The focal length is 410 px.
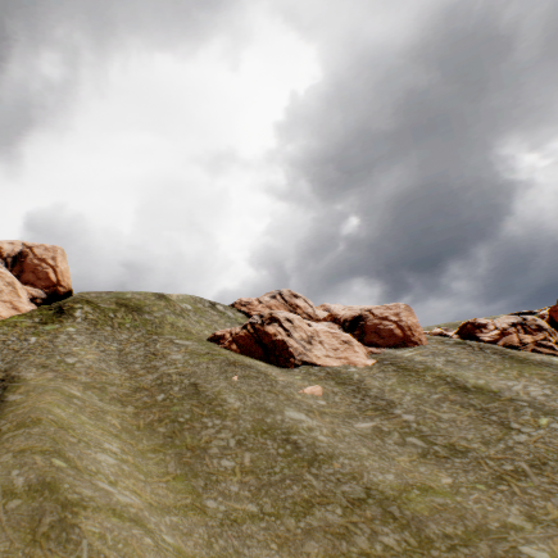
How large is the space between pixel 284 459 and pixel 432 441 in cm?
1062

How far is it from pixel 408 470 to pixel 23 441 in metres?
21.1

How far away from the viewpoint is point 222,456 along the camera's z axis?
23.9m

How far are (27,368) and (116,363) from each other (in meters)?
7.91

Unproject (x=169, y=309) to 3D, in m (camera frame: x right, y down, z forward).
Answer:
(-15.83, 4.65, 56.91)

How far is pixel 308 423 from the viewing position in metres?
28.6

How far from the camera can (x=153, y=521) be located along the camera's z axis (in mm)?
16168

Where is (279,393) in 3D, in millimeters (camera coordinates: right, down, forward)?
(-186, 9677, 33873)

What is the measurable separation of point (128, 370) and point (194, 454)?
16470 millimetres

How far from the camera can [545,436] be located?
27949 mm

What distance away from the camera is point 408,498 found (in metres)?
21.6

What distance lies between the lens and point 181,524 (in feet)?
57.0

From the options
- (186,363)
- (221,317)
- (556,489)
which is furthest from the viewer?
(221,317)

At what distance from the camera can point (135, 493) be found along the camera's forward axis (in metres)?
18.0

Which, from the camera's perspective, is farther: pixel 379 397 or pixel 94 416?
pixel 379 397

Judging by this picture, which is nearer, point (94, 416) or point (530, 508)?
point (530, 508)

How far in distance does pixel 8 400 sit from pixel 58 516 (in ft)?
51.9

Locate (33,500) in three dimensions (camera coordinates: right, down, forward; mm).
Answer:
(-9301, 8464, 13955)

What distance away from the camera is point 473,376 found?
38.1 metres

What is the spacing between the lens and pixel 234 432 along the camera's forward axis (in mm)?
26439

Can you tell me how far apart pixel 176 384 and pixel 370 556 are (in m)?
20.8

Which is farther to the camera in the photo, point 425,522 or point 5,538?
point 425,522

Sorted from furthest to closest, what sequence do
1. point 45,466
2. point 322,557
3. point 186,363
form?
point 186,363 > point 322,557 > point 45,466
